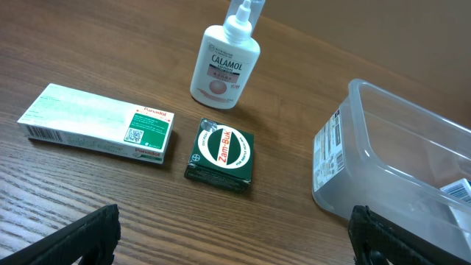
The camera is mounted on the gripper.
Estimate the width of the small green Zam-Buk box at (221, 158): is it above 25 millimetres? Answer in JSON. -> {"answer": true}
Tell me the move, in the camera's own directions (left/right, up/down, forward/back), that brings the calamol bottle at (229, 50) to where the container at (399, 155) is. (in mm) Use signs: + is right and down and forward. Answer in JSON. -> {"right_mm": 232, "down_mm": 115, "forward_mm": 82}
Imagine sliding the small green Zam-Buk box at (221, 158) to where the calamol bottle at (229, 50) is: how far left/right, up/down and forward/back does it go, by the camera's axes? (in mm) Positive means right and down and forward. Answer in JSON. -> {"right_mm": 8, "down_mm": -109, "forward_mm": 11}
